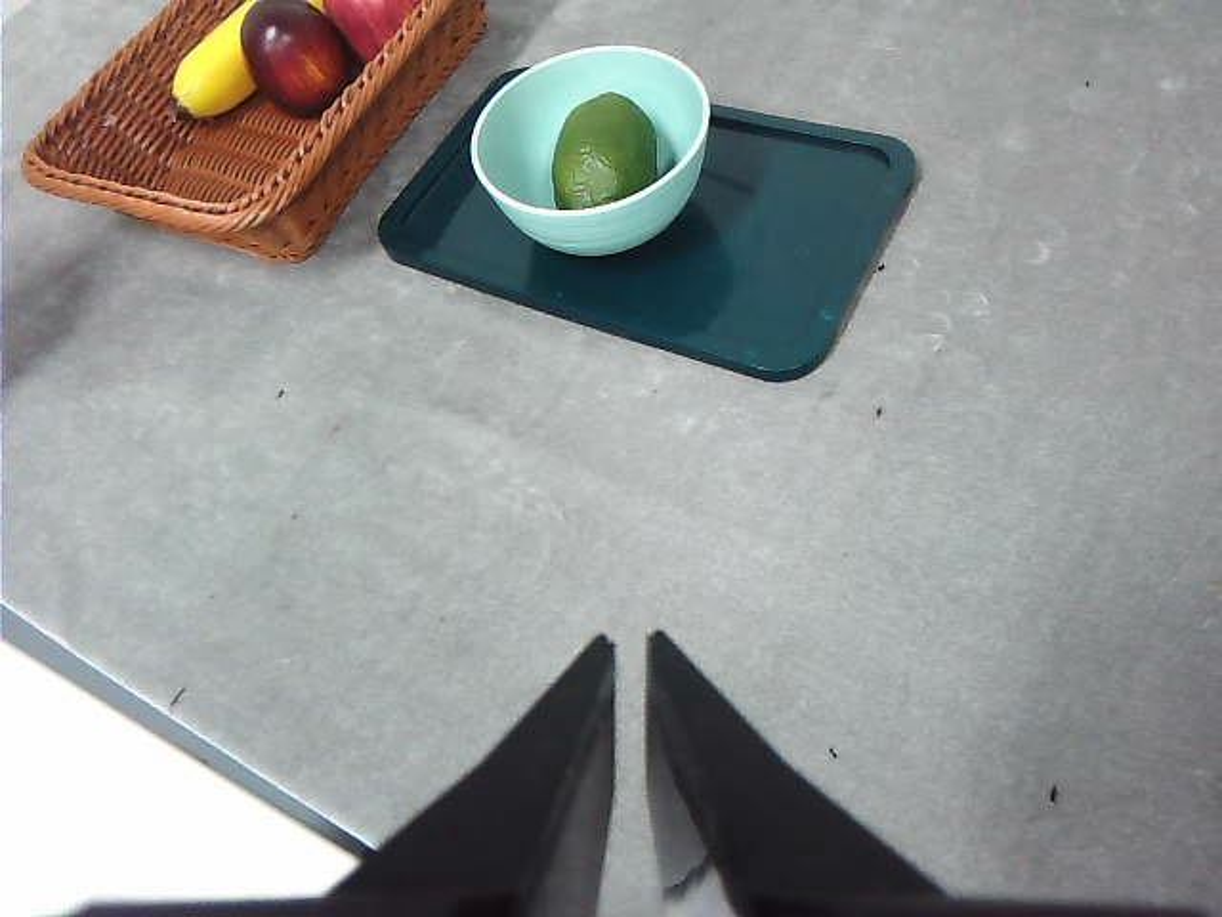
Can you estimate how wide the avocado near column 604, row 148 actually is?
1) 2.5 centimetres
2) 5.1 centimetres
2
I'd like the distance from the camera to the teal bowl near column 583, row 220.
1) 40.6 centimetres
2) 70.1 centimetres
1
Measure the straight-line distance from the teal bowl near column 583, row 220 to the avocado near column 604, row 148.
1) 4.5 centimetres
2) 2.2 centimetres
1
